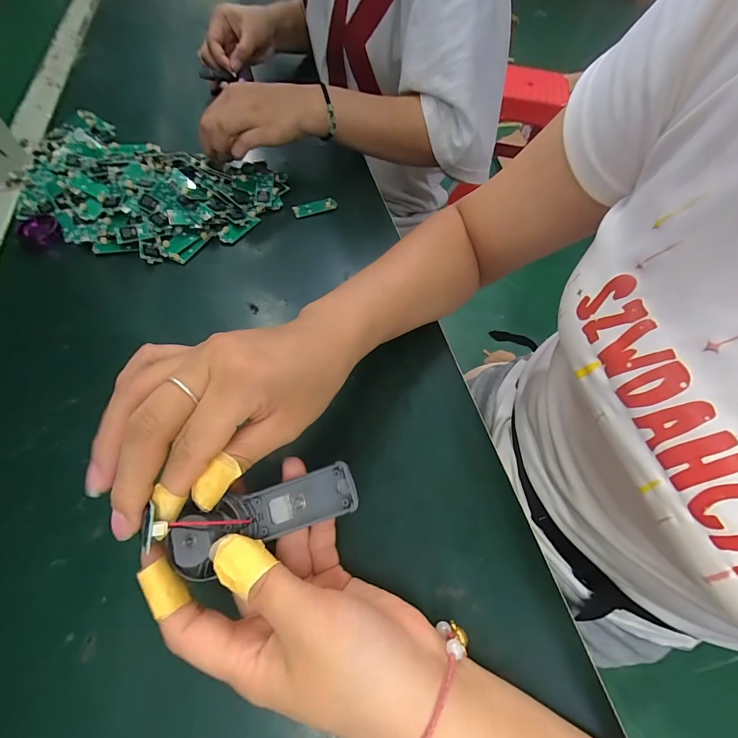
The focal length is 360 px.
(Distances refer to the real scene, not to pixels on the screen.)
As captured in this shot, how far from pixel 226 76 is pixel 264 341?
1.753 feet

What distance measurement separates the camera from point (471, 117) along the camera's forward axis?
399mm

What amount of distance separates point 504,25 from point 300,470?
47.8cm

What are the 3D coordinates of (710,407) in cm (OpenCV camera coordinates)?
(14.4, 1.6, 15.1)

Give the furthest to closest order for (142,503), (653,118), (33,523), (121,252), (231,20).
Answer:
(231,20)
(121,252)
(33,523)
(653,118)
(142,503)

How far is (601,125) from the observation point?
0.20 m

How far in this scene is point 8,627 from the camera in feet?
0.66

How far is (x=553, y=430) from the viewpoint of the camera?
0.977 feet

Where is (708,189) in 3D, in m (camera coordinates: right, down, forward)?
(0.144, -0.076, 0.152)

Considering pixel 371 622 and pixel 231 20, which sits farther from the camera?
pixel 231 20

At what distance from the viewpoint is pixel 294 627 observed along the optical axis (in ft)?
0.47

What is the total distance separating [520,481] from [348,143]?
0.43 m

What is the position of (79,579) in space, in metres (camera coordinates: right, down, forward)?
(-0.175, 0.128, 0.217)

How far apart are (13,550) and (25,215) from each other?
0.33 metres

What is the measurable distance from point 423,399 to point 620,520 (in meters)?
0.16

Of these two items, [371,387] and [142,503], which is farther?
[371,387]

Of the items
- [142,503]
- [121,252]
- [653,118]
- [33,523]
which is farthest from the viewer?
[121,252]

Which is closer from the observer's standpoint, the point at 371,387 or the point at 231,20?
the point at 371,387

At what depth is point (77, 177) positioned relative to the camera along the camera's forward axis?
37.2 cm

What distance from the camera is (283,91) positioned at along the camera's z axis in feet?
1.29

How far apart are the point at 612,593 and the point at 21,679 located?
411 millimetres

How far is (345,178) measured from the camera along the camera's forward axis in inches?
17.29

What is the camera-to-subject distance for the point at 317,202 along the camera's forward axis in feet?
1.35
